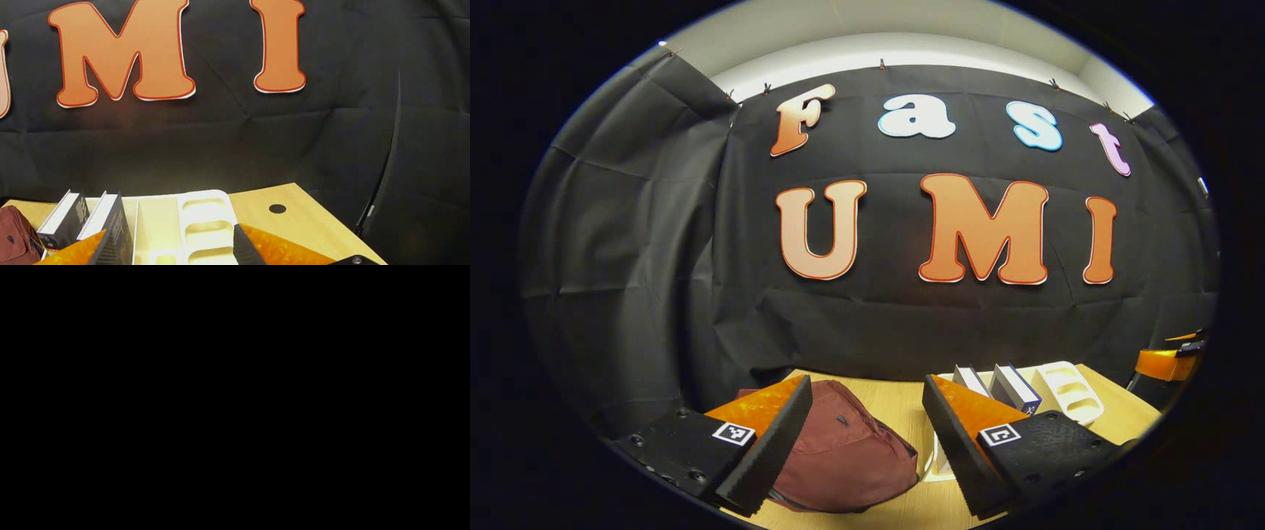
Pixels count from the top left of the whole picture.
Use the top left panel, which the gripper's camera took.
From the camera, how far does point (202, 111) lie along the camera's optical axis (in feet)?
1.91

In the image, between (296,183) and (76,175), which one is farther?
(296,183)

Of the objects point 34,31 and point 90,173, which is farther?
point 90,173

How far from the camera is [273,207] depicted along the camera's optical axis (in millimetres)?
691

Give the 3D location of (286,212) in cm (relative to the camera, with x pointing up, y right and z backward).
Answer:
(-26.4, 17.1, -66.5)

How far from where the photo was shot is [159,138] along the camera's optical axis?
23.18 inches

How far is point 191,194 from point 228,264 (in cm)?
18.6

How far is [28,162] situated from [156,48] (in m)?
0.56

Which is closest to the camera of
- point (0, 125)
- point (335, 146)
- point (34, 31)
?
point (34, 31)

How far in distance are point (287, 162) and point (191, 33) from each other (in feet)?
1.72

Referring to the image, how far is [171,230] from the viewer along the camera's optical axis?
0.47 metres

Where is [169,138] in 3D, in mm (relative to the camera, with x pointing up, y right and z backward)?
(-19, -173, -596)

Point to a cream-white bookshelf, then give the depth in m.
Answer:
(197, 251), 0.327 m

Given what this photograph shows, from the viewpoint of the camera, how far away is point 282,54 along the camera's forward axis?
570mm

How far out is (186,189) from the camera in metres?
0.70

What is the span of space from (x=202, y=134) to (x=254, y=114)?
6.03 inches

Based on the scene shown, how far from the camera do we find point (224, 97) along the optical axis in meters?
0.58

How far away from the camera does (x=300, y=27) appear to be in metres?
0.56
